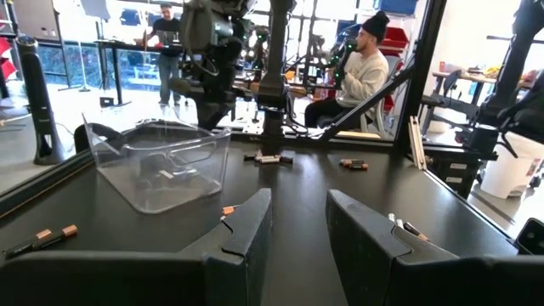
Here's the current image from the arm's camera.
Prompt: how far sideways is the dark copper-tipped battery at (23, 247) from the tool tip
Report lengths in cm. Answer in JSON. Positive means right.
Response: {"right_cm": -31.0}

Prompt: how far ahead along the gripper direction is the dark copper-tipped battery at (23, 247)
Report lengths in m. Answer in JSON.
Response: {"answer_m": 0.170}

